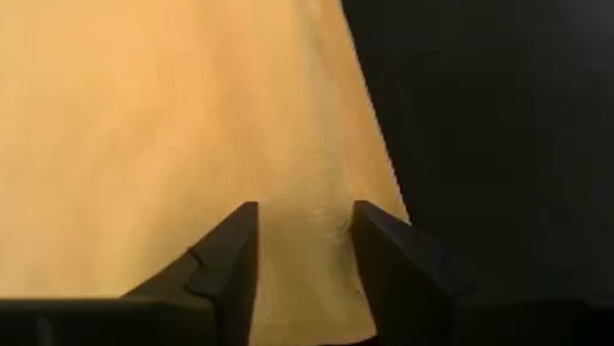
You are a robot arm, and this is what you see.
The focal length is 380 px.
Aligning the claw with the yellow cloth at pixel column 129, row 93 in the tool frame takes 6.4 cm to the left and 2.8 cm up.
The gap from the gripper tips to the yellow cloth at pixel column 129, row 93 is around 8.4 cm.
